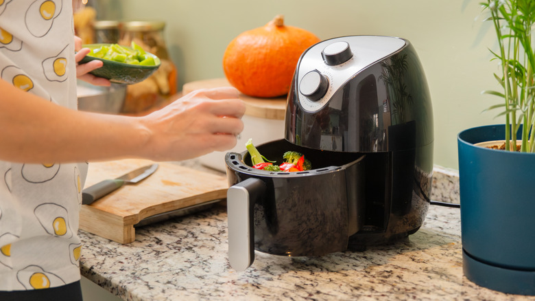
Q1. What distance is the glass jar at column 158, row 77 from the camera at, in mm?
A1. 1903 millimetres

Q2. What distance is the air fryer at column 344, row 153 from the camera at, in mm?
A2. 1191 millimetres

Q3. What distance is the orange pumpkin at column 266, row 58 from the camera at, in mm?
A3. 1475 millimetres

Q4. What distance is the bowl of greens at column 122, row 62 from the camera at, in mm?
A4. 1305 millimetres

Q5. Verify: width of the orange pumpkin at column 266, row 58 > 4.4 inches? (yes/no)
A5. yes

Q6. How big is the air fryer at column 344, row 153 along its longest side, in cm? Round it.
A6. 38 centimetres

